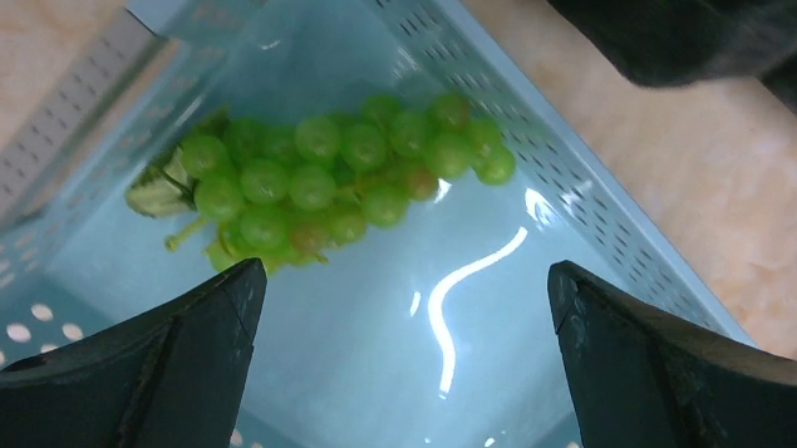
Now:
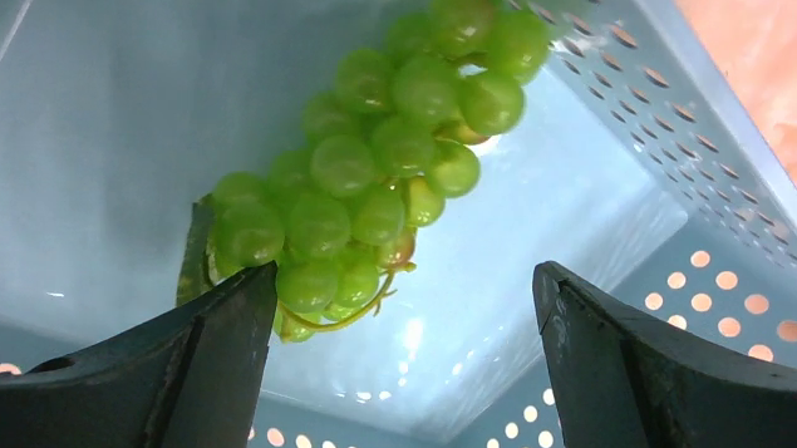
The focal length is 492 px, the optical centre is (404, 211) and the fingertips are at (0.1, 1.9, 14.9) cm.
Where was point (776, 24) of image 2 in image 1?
[736, 183]
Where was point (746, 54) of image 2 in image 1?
[715, 203]
